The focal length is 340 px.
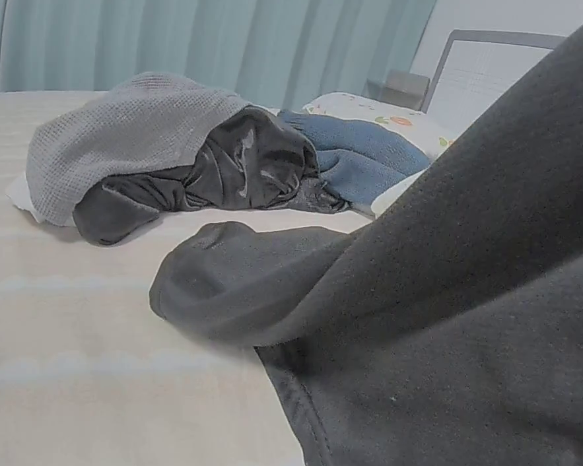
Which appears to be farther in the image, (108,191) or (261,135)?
(261,135)

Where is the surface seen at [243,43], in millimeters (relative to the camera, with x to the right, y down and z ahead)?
(-225, -747, 1361)

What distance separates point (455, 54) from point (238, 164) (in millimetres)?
1110

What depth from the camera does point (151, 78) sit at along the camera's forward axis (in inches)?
14.36

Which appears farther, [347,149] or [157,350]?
[347,149]

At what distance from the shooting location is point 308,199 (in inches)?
16.48

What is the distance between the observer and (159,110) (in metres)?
0.311

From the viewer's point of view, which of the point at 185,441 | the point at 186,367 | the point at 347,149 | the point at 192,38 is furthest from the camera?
the point at 192,38

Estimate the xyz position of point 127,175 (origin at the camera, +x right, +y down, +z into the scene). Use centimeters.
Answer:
(-14.3, -5.2, 30.6)

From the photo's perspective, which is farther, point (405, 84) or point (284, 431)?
point (405, 84)

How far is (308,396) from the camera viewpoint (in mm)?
158

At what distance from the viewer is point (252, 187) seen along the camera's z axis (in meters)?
0.384

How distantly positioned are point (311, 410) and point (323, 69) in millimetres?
1584

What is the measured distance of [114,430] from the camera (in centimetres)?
14.4

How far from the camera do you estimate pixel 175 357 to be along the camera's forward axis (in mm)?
190

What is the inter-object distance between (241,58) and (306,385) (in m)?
1.466

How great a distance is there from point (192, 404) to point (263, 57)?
1475 millimetres

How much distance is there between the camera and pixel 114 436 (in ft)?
0.463

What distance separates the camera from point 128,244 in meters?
0.293

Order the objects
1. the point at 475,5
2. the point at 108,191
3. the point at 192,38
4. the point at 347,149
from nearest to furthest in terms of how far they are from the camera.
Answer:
the point at 108,191 < the point at 347,149 < the point at 475,5 < the point at 192,38

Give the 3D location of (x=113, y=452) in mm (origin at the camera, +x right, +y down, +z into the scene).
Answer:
(-87, 90, 134)

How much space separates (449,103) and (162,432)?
124.4 centimetres

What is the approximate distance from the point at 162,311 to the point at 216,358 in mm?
49
